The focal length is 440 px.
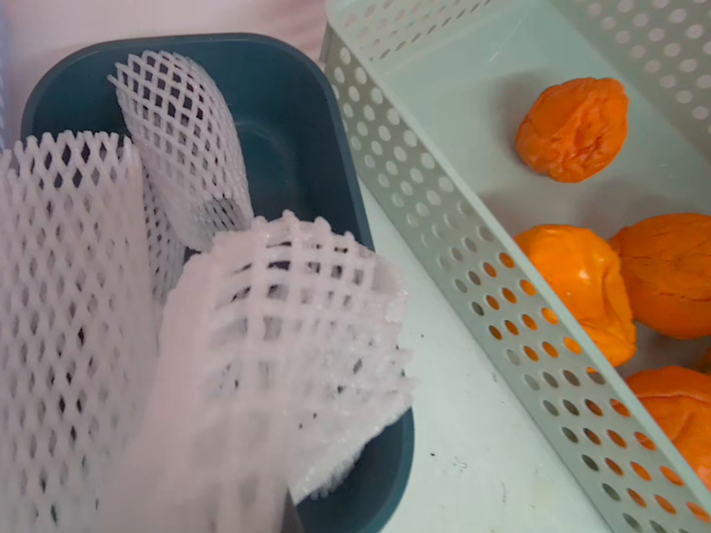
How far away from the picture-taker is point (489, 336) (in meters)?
0.28

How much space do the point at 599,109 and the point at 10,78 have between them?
0.38m

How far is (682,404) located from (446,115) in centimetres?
20.5

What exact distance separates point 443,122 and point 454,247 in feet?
0.39

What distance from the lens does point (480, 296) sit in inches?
10.52

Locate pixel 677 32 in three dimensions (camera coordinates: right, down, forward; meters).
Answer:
(0.216, -0.154, 0.361)

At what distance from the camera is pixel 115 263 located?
16.0cm

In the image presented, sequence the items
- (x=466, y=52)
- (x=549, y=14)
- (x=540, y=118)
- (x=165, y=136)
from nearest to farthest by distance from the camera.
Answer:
(x=165, y=136), (x=540, y=118), (x=466, y=52), (x=549, y=14)

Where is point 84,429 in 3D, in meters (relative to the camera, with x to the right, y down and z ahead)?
(-0.092, 0.053, 0.137)

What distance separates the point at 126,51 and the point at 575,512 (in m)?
0.34

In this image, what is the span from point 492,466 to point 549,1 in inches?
13.64

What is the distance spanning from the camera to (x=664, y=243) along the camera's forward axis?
287 millimetres

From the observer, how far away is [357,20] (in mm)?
260

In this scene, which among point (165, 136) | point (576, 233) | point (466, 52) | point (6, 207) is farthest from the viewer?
point (466, 52)

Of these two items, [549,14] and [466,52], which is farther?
[549,14]

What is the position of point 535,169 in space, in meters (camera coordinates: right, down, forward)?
(0.117, -0.063, 0.337)

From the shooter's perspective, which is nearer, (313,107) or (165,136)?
(165,136)

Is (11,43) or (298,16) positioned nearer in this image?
(11,43)

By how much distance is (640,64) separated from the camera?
38.6 centimetres

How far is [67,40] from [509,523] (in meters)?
0.40

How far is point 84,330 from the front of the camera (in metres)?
0.15

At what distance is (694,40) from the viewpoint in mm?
357

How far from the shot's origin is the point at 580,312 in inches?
10.46
